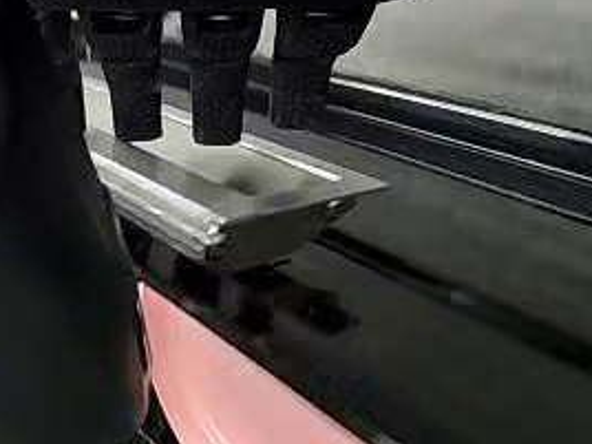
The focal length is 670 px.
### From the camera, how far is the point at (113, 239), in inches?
2.7 inches

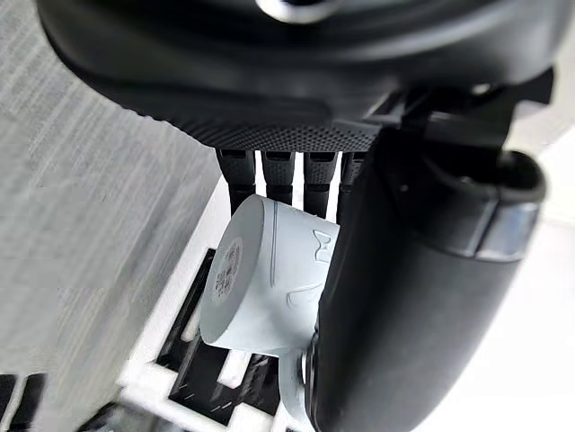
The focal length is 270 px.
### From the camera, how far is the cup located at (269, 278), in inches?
3.9 inches

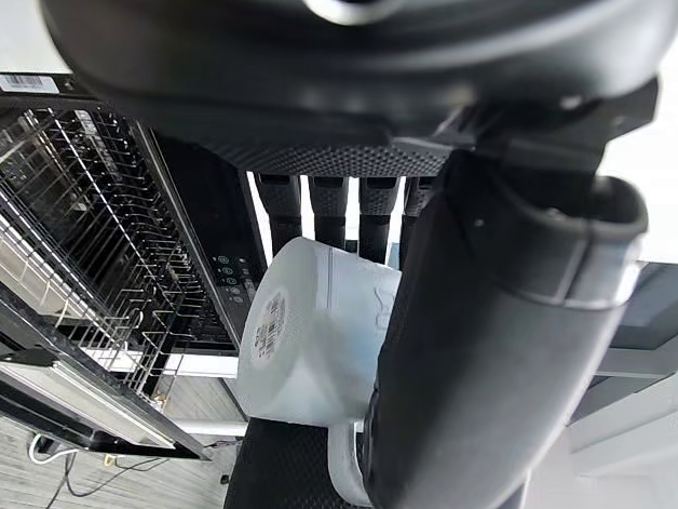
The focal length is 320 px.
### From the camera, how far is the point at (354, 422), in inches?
4.0 inches

